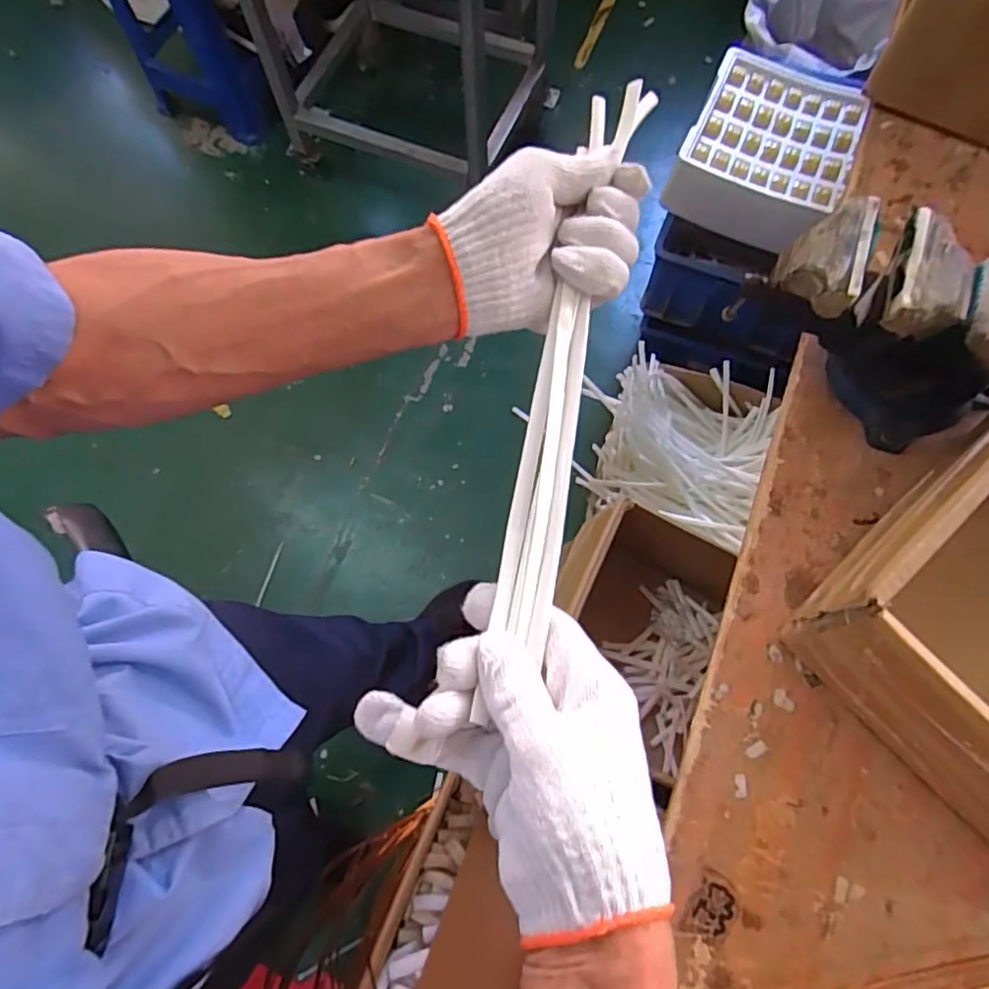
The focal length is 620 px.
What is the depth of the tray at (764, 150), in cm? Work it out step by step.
Opposite edges: (797, 70), (733, 240)
Physical size ≈ 33.6 cm
Apparent size = √((797 − 733)² + (240 − 70)²) = 182 px
Distance = focal length × physical size ÷ apparent size = 620 × 33.6 ÷ 182 = 114.5 cm
